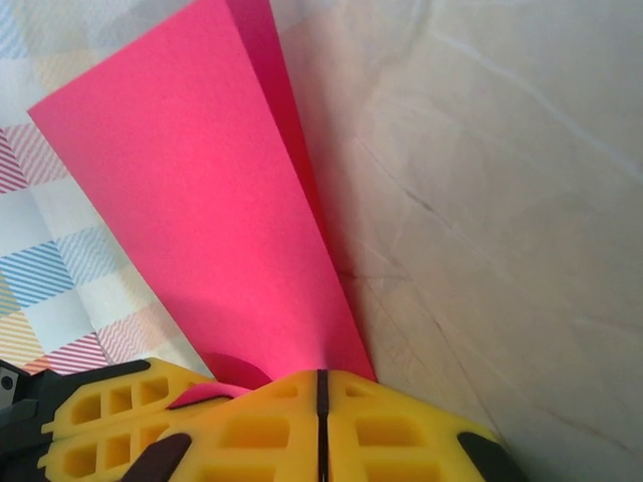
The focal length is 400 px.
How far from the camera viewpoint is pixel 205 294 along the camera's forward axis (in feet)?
0.39

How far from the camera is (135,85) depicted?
0.271 feet

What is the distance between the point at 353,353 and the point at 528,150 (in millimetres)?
55

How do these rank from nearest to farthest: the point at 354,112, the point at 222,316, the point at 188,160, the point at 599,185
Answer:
the point at 599,185, the point at 354,112, the point at 188,160, the point at 222,316

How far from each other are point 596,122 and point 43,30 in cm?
21.7

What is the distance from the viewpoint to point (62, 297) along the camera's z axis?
63.8 cm

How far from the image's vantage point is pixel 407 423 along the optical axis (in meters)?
0.07

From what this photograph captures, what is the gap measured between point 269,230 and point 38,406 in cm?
13.2

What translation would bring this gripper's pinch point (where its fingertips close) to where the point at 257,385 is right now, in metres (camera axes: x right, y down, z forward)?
(-0.021, 0.012, 0.038)

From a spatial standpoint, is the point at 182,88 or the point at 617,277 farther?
the point at 182,88

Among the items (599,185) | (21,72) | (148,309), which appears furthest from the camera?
(21,72)

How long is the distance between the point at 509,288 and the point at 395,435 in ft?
0.12

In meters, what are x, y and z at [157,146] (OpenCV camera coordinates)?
(-0.036, -0.022, 0.090)

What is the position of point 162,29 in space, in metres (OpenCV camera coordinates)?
(-0.028, -0.038, 0.070)

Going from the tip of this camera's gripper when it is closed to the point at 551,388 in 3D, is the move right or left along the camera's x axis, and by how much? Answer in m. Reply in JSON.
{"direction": "right", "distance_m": 0.029}

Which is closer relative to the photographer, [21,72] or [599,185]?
[599,185]

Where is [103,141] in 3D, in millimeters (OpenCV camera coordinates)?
(-55, -26, 101)

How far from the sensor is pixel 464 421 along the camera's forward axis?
65 millimetres

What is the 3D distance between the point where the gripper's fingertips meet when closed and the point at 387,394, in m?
0.02

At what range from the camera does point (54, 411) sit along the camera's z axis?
0.14 meters

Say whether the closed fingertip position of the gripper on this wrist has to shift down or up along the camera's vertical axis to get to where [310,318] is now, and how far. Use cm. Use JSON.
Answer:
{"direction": "up", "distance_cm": 1.8}

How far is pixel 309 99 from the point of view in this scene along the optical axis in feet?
0.21

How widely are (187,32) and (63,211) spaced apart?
0.37 metres

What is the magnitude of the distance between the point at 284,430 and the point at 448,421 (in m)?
0.03

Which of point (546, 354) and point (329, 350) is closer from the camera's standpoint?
point (546, 354)

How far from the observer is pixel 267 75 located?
0.06m

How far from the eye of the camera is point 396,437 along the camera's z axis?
2.76 inches
